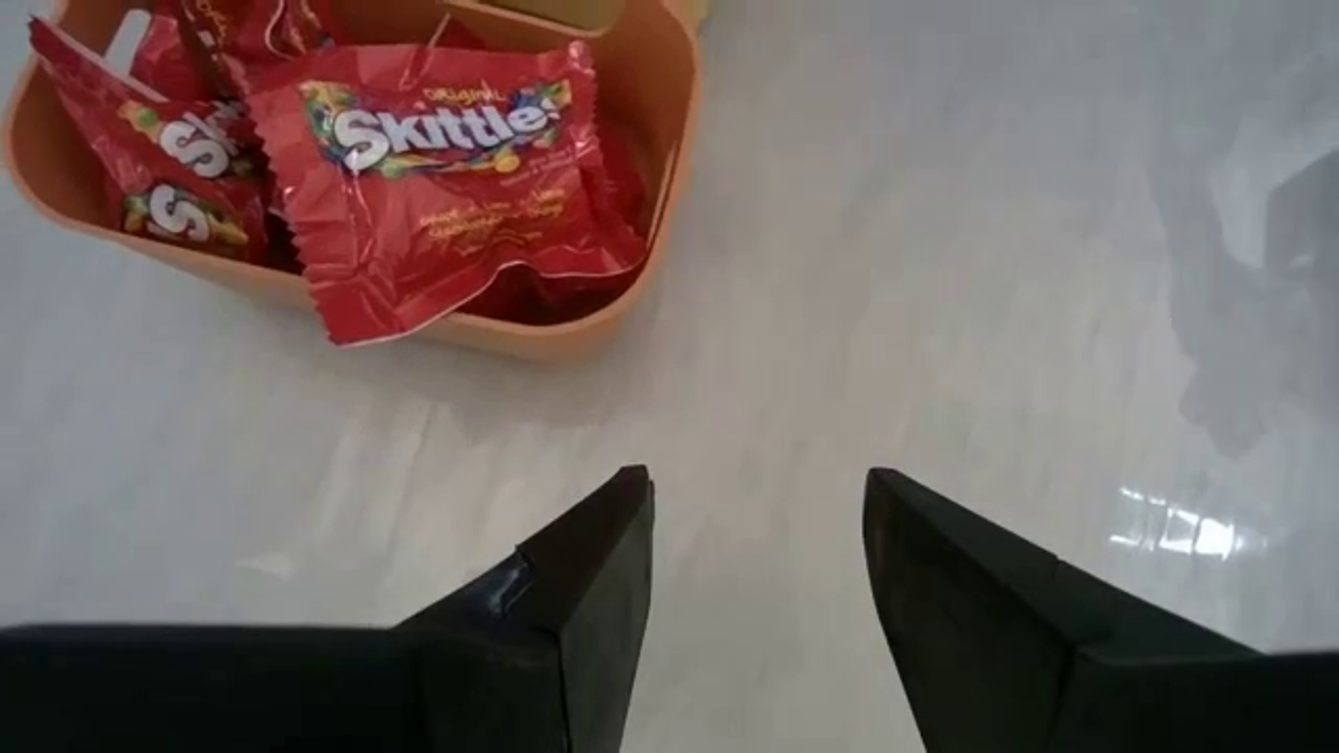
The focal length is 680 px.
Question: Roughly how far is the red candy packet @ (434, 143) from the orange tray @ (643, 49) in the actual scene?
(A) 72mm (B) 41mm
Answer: (A) 72mm

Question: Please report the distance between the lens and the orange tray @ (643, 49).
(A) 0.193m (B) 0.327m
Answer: (A) 0.193m

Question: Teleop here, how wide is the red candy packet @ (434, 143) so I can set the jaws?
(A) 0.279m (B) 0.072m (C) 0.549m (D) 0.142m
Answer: (B) 0.072m

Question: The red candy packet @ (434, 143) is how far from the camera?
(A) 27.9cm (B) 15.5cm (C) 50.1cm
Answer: (B) 15.5cm

